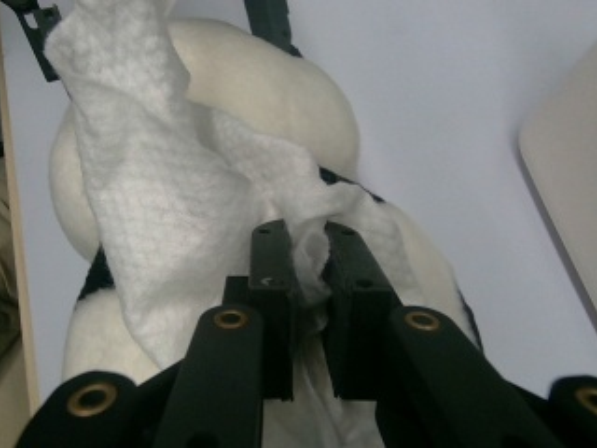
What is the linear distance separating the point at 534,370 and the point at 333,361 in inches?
7.80

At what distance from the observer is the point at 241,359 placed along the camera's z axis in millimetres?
59

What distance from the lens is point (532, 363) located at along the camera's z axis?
9.21 inches

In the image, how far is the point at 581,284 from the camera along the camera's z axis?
25.5 centimetres

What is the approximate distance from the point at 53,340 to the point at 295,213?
0.17 metres

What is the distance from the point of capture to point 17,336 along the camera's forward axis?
0.34 metres

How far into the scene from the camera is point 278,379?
0.252ft

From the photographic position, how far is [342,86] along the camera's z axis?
0.29m

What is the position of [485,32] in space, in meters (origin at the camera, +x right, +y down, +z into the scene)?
(0.144, -0.148, 0.326)

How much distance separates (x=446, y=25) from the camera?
0.32 m

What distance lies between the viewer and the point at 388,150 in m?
0.28

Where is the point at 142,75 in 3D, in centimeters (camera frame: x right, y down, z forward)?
(-4.2, -4.0, 10.6)

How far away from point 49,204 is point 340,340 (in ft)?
0.74

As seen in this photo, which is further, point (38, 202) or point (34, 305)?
point (38, 202)

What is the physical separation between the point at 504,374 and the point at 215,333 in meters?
0.22

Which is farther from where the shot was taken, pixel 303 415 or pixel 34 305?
pixel 34 305

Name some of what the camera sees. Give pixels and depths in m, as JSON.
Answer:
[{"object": "white wipe", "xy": [146, 204], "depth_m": 0.102}]

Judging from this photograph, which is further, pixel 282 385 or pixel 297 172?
pixel 297 172
